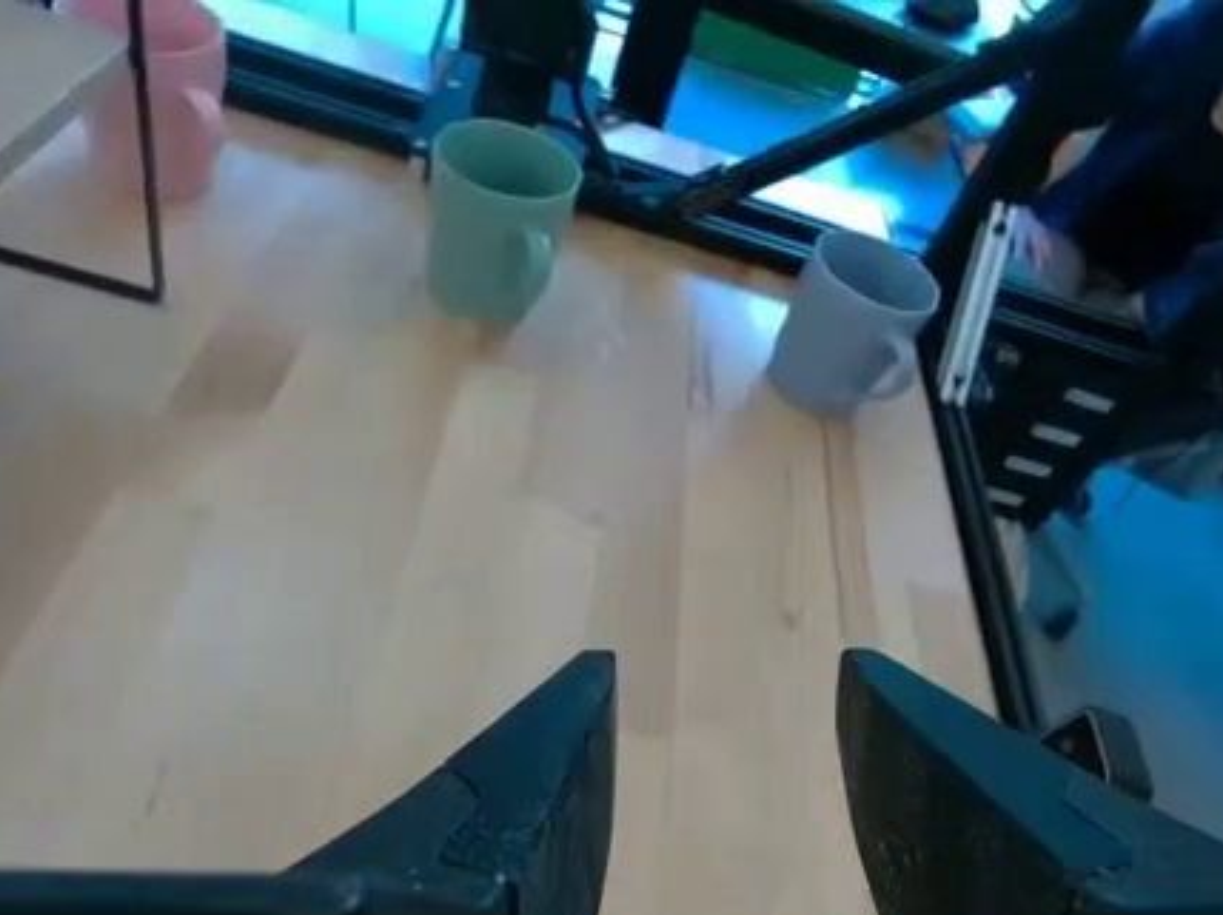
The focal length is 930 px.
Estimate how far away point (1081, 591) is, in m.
1.869
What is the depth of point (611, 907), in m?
0.382
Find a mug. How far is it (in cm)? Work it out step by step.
Position in the image: (480, 169)
Opposite edges: (501, 323), (507, 124)
Size in pixels = sqrt((507 - 501)^2 + (323 - 124)^2) = 199 px
Physical size ≈ 12.2 cm
Distance from the camera = focal length * physical size / size in pixels = 930 * 12.2 / 199 = 57.0 cm
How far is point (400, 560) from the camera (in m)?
0.462
